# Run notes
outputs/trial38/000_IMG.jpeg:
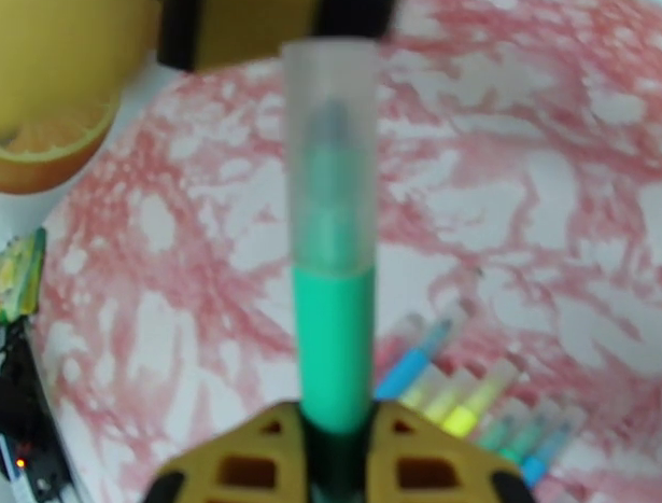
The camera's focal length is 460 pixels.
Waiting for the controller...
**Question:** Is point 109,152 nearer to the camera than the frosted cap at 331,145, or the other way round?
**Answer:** That's the frosted cap at 331,145.

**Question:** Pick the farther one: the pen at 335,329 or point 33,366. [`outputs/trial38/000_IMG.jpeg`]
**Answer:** Farther: point 33,366

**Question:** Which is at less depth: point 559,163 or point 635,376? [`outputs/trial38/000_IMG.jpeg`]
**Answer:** Point 635,376 is closest.

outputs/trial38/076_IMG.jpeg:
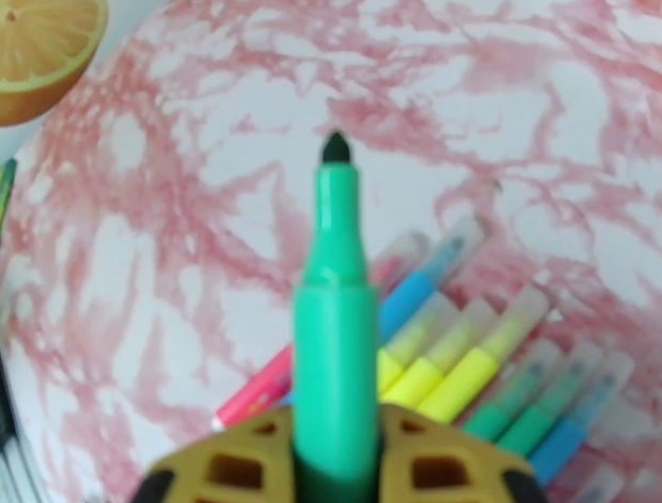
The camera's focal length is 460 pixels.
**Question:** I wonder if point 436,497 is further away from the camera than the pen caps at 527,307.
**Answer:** No

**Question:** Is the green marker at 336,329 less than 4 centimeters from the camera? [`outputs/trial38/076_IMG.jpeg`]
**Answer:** No

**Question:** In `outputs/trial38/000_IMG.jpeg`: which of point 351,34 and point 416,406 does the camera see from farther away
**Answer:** I'd go with point 416,406.

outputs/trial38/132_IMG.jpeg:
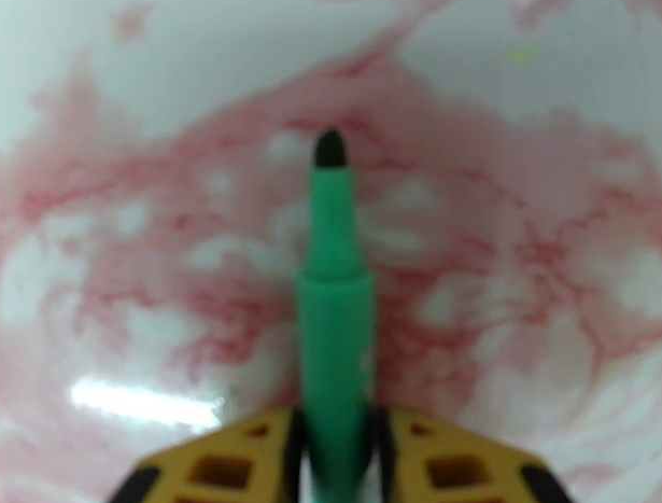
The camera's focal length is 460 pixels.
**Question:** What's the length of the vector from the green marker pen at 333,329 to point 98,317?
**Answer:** That's roughly 5.7 centimeters.

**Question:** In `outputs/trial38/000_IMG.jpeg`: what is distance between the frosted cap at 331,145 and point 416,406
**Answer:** My estimate is 21.0 centimeters.

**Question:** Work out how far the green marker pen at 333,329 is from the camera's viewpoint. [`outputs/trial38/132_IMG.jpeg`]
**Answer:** The camera is 7.9 centimeters from the green marker pen at 333,329.

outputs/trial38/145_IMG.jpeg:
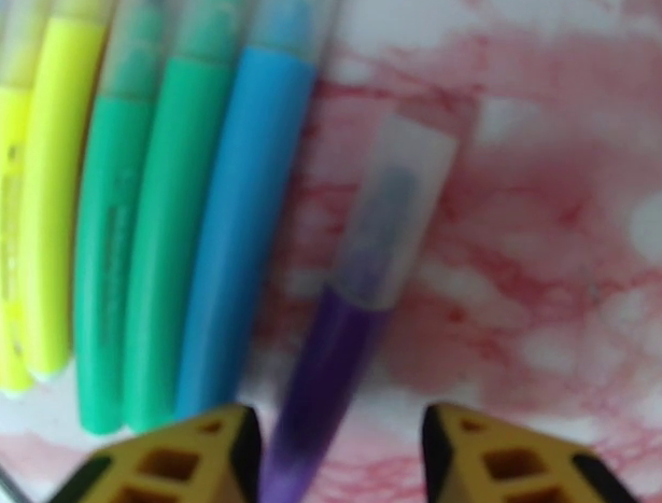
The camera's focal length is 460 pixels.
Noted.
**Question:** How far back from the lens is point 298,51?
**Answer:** Point 298,51 sits about 7.9 centimeters away.

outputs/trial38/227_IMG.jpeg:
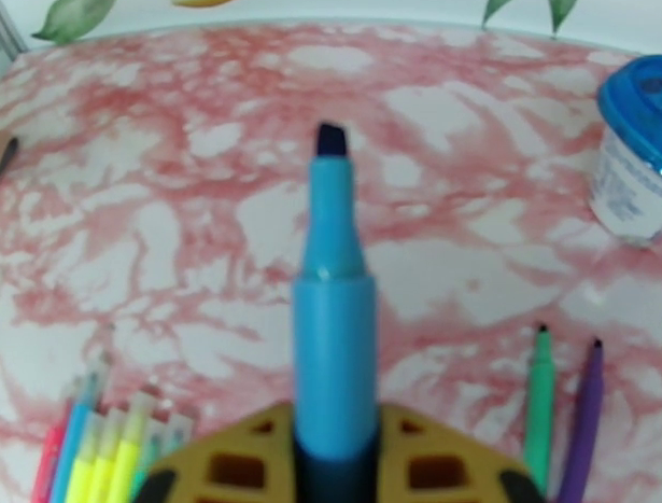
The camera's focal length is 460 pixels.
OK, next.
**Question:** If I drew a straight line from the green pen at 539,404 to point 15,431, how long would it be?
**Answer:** That's roughly 36.5 centimeters.

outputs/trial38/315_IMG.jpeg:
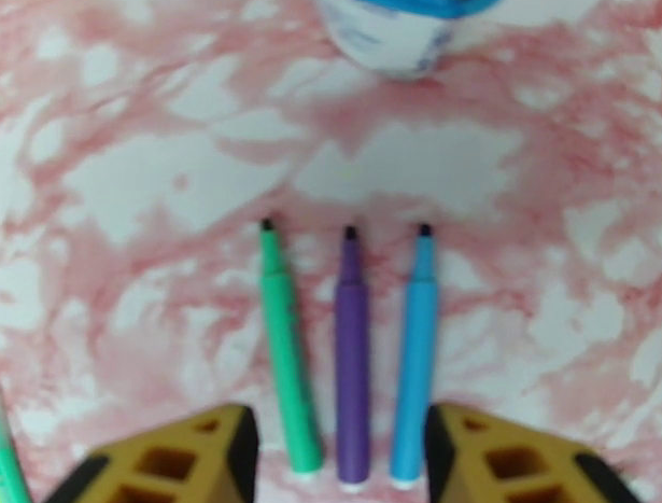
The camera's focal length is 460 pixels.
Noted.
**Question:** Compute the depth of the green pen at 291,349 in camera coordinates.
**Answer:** It's about 19.2 centimeters away.

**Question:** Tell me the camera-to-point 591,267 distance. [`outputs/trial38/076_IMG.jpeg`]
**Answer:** It's roughly 18.2 centimeters from the lens.

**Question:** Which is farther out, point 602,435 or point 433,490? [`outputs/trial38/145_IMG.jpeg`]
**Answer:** point 602,435

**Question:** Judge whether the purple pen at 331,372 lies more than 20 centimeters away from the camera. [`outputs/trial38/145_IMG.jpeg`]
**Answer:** No

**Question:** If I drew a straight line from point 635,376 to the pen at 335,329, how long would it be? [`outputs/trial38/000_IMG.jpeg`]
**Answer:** Somewhere around 22.4 centimeters.

